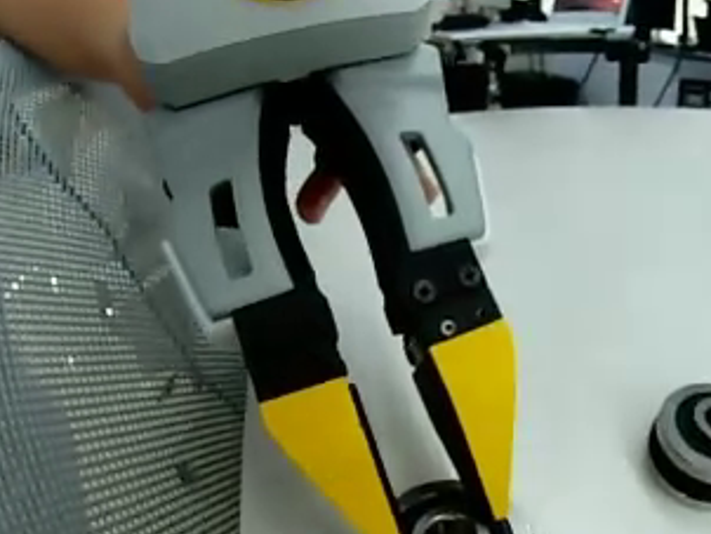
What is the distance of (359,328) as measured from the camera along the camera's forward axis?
22.4 centimetres

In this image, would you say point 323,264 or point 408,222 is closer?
point 408,222

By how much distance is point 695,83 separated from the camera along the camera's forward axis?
157.5 centimetres

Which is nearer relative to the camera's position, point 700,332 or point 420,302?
point 420,302

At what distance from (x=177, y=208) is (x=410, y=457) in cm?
10.5

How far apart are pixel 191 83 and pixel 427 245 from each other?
72 mm

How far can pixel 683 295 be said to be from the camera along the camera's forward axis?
0.682 ft

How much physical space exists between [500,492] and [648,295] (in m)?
0.158

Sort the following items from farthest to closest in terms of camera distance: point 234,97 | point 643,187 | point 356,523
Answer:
point 643,187, point 234,97, point 356,523

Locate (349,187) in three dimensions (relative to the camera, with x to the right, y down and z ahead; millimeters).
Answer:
(-2, -23, 143)

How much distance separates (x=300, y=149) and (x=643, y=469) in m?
0.463

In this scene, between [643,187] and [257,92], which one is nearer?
[257,92]

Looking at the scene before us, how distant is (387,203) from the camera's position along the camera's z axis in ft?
0.411

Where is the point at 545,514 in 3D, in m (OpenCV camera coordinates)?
(0.053, 0.073, 0.125)

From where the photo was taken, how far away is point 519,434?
0.154 meters

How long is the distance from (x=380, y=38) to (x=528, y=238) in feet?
0.628

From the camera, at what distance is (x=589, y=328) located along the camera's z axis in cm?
19.8

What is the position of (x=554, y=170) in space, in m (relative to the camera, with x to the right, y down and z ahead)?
(0.161, -0.082, 0.381)

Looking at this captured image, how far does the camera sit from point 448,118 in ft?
0.423

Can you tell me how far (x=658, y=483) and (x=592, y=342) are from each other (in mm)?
76

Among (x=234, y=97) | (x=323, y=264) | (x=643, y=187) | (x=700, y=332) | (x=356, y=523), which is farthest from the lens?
(x=643, y=187)

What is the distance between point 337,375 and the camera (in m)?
0.107

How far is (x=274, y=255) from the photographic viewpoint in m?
0.116
